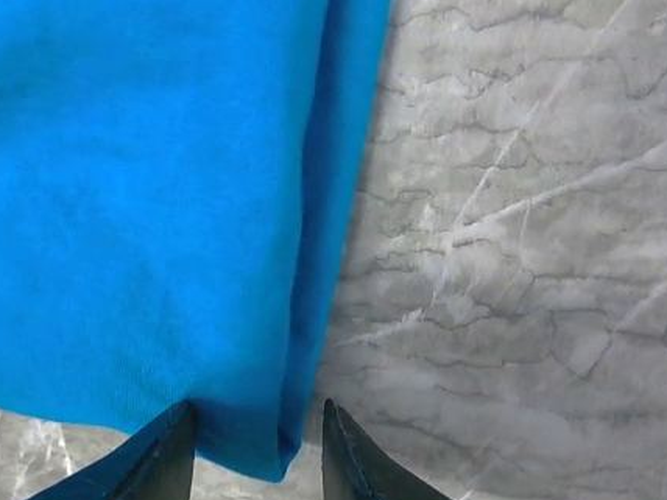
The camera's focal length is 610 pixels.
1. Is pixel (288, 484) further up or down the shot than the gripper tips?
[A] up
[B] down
B
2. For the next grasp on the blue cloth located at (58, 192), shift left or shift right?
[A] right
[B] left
B
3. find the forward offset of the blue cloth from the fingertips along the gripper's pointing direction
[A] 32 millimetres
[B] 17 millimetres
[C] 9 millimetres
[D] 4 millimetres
A
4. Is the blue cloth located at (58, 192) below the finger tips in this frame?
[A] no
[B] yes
A
